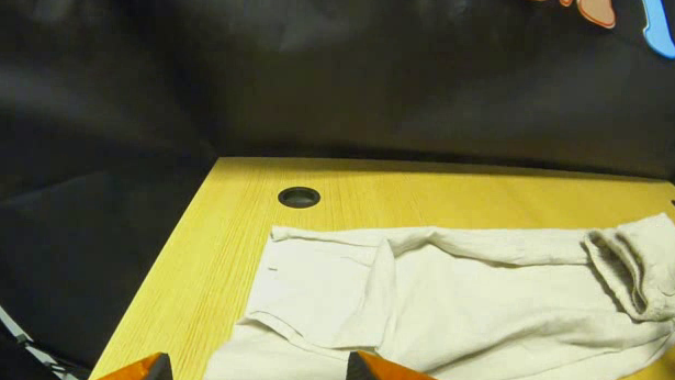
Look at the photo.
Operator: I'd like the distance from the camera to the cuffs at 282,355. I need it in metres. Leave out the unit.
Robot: 0.210
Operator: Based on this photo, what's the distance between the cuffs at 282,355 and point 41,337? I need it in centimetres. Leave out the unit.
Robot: 59.1
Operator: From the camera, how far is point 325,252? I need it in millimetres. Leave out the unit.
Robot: 347
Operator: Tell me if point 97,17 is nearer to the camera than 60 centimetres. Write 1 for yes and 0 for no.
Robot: 1
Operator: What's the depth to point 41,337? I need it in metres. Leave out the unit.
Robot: 0.430
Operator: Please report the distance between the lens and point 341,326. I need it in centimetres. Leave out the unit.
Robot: 24.5
